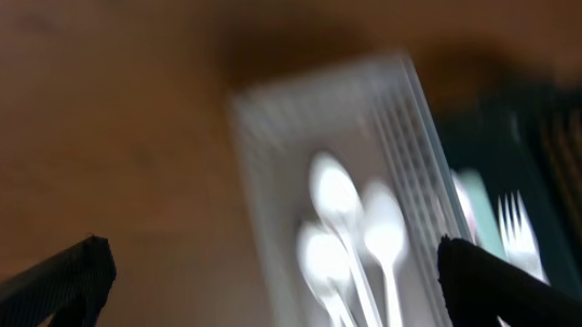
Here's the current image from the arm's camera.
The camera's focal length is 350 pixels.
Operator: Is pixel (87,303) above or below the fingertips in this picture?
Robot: below
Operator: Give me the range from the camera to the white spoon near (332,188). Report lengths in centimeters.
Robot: around 31.9 centimeters
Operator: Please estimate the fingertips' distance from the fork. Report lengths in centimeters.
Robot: around 29.4 centimeters
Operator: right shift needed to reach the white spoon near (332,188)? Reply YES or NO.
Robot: YES
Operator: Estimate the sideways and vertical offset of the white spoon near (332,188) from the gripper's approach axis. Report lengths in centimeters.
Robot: 5.5 centimeters right and 11.3 centimeters down
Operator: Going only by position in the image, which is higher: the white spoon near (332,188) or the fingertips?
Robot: the white spoon near (332,188)
